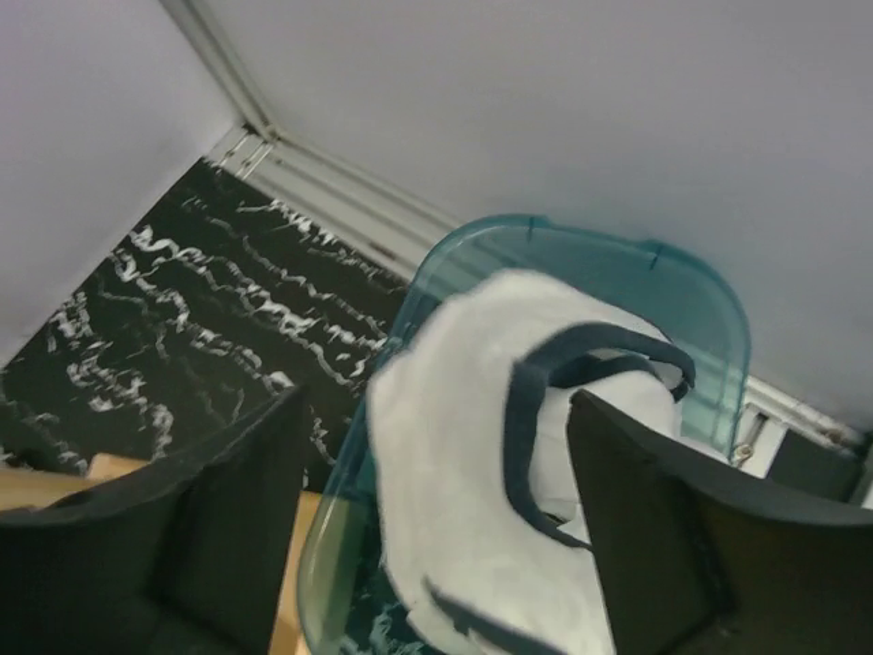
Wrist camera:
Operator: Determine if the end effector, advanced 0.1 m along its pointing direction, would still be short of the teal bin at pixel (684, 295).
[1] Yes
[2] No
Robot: [1] Yes
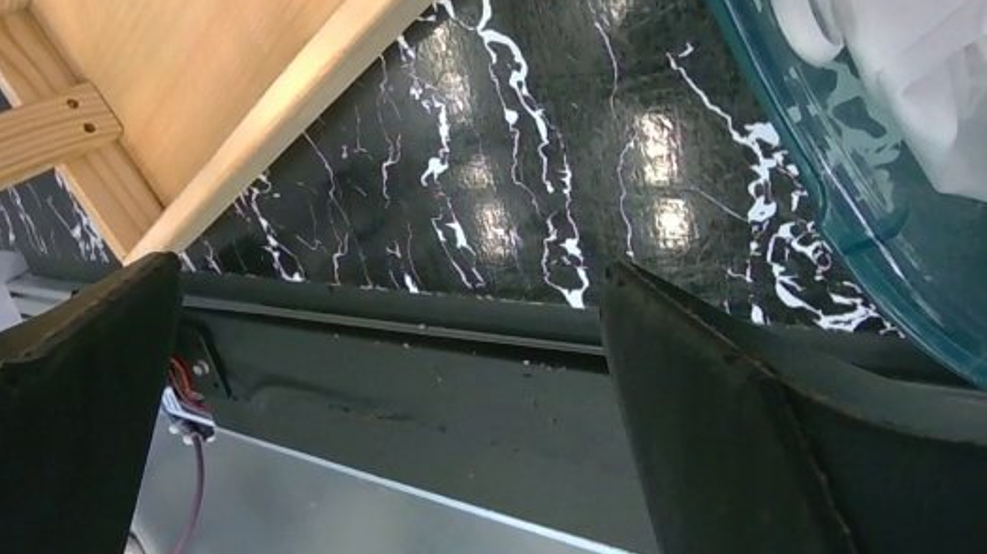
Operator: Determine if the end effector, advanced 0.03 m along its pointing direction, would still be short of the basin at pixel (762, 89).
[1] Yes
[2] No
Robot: [1] Yes
